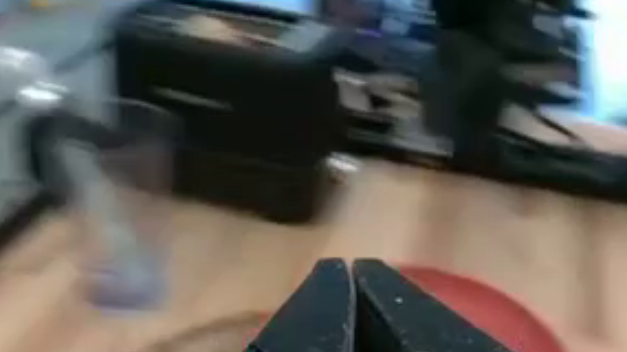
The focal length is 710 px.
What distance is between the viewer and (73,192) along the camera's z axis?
485 mm

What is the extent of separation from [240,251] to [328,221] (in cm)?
9.5

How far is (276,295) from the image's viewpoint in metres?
0.573

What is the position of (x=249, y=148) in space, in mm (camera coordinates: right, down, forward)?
(-58, -25, 634)

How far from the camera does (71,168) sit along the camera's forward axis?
0.474 metres

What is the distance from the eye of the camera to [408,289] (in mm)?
94

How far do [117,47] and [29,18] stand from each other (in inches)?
125.27

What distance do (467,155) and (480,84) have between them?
247 millimetres

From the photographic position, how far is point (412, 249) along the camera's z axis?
0.640 metres

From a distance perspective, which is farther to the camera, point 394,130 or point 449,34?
point 394,130

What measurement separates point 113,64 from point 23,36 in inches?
115.79

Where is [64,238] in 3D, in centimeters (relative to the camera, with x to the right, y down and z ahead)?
(-21.9, 5.5, 61.8)

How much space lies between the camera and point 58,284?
0.565 meters

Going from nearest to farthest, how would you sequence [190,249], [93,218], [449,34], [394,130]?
[93,218]
[449,34]
[190,249]
[394,130]

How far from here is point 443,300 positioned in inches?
21.15

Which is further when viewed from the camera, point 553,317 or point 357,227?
point 357,227

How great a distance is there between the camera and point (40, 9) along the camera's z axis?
359.6 cm

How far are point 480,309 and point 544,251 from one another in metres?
0.150

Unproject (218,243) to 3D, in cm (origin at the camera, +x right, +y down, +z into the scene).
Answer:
(-8.4, 5.9, 62.7)

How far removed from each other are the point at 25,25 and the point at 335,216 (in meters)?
3.174

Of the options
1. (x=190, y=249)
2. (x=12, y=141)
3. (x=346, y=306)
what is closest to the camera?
(x=346, y=306)

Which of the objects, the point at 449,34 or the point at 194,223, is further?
the point at 194,223

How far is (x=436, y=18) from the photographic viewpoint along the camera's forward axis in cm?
56.1
